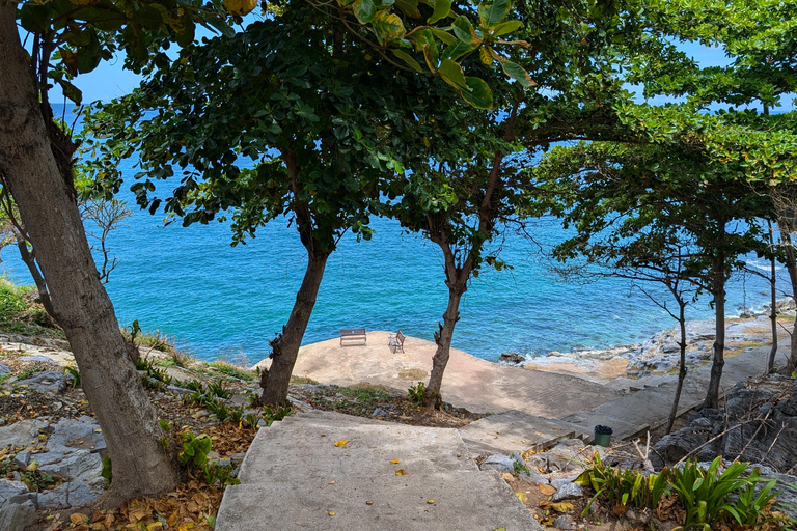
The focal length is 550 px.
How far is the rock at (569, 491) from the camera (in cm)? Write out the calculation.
Edges: (551, 498), (584, 494)
Physical span ≈ 21.0 cm
Apparent span = √((584 − 551)² + (498 − 494)²) = 33 px
Depth = focal length × physical span / apparent span = 550 × 21.0 / 33 = 350.0 cm
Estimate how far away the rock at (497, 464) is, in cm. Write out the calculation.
Edges: (480, 465), (514, 470)
Physical span ≈ 26.7 cm
Apparent span = √((514 − 480)² + (470 − 465)²) = 34 px
Depth = focal length × physical span / apparent span = 550 × 26.7 / 34 = 431.9 cm
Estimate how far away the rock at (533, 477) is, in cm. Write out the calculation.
Edges: (519, 473), (548, 483)
Physical span ≈ 22.7 cm
Apparent span = √((548 − 519)² + (483 − 473)²) = 31 px
Depth = focal length × physical span / apparent span = 550 × 22.7 / 31 = 402.7 cm
